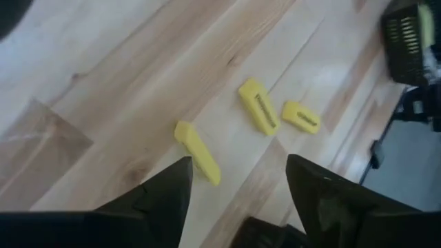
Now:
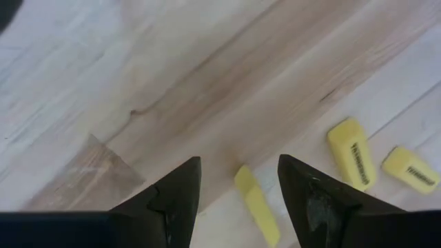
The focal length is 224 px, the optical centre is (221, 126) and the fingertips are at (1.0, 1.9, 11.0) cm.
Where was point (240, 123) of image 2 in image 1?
[170, 84]
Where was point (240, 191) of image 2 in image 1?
[182, 144]
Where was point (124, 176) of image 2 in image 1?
[71, 139]
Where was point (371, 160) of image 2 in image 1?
[272, 108]
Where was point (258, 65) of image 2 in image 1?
[177, 35]
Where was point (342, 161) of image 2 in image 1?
[253, 111]
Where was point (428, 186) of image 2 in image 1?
[313, 126]
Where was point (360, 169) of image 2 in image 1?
[267, 116]
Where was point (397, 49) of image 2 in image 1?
[269, 28]
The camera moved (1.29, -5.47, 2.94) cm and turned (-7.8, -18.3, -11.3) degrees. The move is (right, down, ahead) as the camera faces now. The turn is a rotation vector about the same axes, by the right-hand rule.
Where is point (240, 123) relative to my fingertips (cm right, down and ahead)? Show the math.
In image 1: (170, 84)
Lens distortion: small
With the camera's turn undone = (170, 84) rotated by (7.8, 18.3, 11.3) degrees = (254, 50)
Parallax in y = 50 − 123 = -73 px
Pixels from centre = 50 − 126 = -76 px
Depth = (focal length × move down − pixels from centre × move ahead) ÷ parallax = (224 × (-5.47) − (-76) × 2.94) ÷ (-73) = (-1225.28 − (-223.44)) ÷ (-73) = -1001.84 ÷ (-73) = 13.7 cm
Right of the camera = (x − centre x) × depth ÷ focal length = (240 − 221) × 13.7 ÷ 224 = 1.2 cm
Down from the camera = (y − centre y) × depth ÷ focal length = (123 − 126) × 13.7 ÷ 224 = -0.2 cm
From the fingertips = (right, down, depth) − fingertips = (1.2, -0.2, 13.7) − (1.0, 1.9, 11.0) = (0.2, -2.1, 2.7) cm
Between the fingers? no
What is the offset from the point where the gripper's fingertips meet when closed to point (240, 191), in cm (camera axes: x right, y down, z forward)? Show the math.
In image 1: (182, 144)
Lens distortion: small
With the camera's turn undone = (182, 144) rotated by (7.8, 18.3, 11.3) degrees = (254, 113)
Parallax in y = 113 − 191 = -78 px
Pixels from centre = 113 − 126 = -13 px
Depth = (focal length × move down − pixels from centre × move ahead) ÷ parallax = (224 × (-5.47) − (-13) × 2.94) ÷ (-78) = (-1225.28 − (-38.22)) ÷ (-78) = -1187.06 ÷ (-78) = 15.2 cm
Right of the camera = (x − centre x) × depth ÷ focal length = (240 − 221) × 15.2 ÷ 224 = 1.3 cm
Down from the camera = (y − centre y) × depth ÷ focal length = (191 − 126) × 15.2 ÷ 224 = 4.4 cm
From the fingertips = (right, down, depth) − fingertips = (1.3, 4.4, 15.2) − (1.0, 1.9, 11.0) = (0.3, 2.5, 4.2) cm
Between the fingers? no
